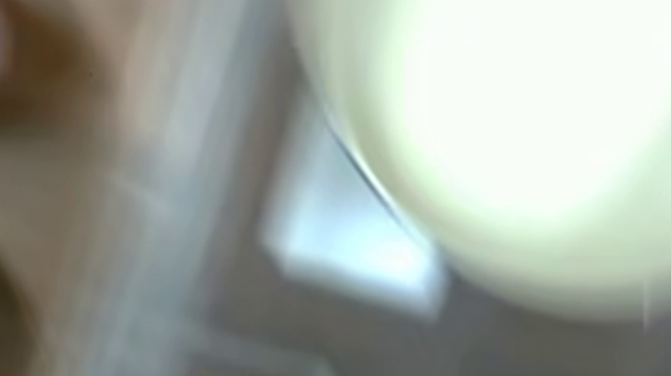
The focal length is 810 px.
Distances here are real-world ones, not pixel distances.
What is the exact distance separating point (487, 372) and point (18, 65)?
232mm

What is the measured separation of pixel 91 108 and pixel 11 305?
0.088 metres

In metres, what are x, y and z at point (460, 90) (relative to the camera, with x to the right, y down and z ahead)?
(0.049, -0.038, 0.317)

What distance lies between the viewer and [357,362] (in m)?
0.340

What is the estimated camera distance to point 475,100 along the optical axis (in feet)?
1.041

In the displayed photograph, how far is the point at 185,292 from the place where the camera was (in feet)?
1.099

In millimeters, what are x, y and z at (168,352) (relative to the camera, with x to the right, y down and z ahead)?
(-69, 68, 336)

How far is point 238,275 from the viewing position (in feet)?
1.101

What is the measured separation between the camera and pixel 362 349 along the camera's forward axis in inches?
13.37

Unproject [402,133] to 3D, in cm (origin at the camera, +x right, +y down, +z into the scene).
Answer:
(2.6, -2.2, 31.9)

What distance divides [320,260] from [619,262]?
118 millimetres

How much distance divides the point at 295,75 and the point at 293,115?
16 mm

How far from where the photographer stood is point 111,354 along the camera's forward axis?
33.5 cm

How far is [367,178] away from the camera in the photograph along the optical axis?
0.328 m

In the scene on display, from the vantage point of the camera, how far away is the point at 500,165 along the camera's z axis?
0.318m

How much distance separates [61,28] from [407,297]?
180mm

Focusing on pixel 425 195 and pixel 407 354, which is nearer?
pixel 425 195

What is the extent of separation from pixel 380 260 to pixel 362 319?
26 millimetres

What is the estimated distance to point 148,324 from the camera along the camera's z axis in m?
0.335
